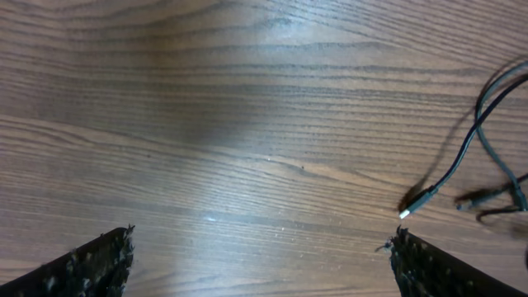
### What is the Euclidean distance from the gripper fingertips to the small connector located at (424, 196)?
roughly 269 mm

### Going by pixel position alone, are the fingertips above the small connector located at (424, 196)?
no

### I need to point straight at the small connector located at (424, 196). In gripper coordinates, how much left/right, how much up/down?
right: 177 mm and down: 105 mm

